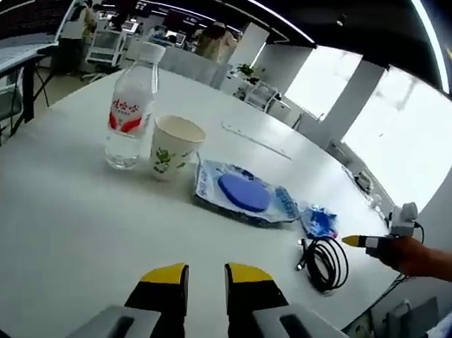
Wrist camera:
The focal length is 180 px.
The paper cup at (173, 147) — how long is it? Measure in meters.
Answer:
0.092
Compute the depth of the paper cup at (173, 147) in camera coordinates. Measure in meters.
Answer:
0.224
Say which is more distant from the camera: the counter at (54, 229) or the blue disc pack at (242, 194).
Answer:
blue disc pack
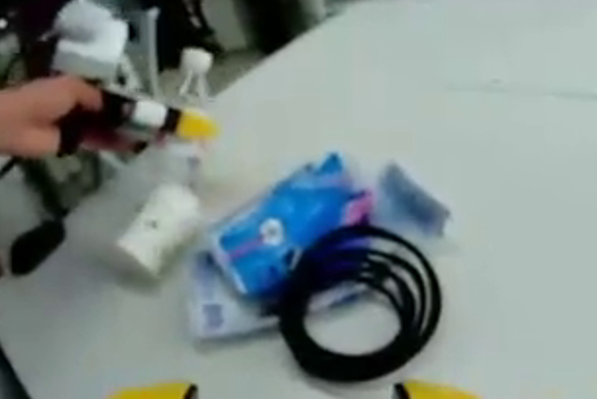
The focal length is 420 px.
The bottle at (162, 221) — how long is it? Measure in meters.
Answer:
0.083
Compute the depth of the blue packet at (283, 225) in camera coordinates. Measure in meters.
Answer:
0.342
